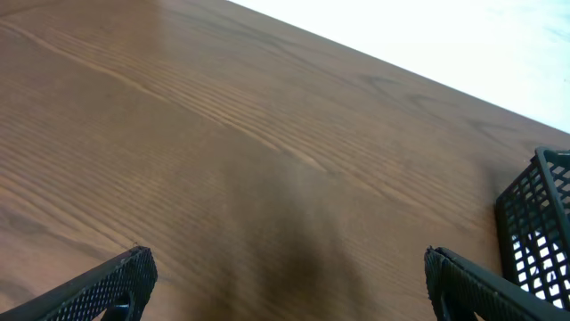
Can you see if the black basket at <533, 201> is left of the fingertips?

No.

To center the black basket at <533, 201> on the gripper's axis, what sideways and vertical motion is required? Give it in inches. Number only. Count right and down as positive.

(10, 4)

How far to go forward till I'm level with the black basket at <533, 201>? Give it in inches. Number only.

7

